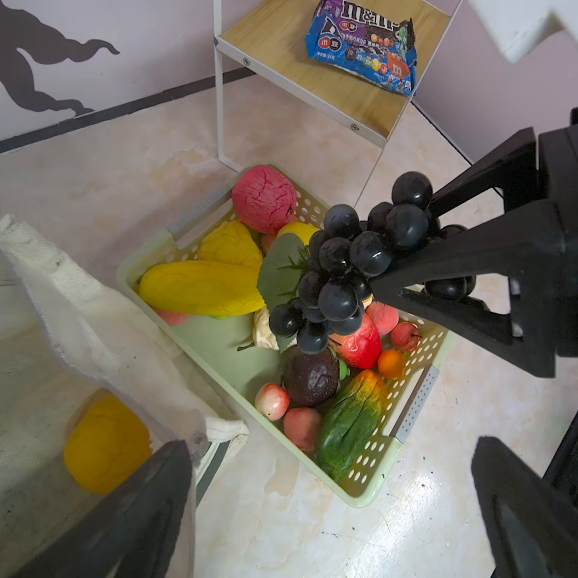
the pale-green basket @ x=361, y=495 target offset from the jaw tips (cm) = right by 3; down by 19; forward by 10
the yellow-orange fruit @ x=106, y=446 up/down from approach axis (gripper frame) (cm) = down by 14
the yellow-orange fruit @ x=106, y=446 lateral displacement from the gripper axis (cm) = left by 17
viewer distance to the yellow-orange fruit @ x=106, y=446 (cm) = 25
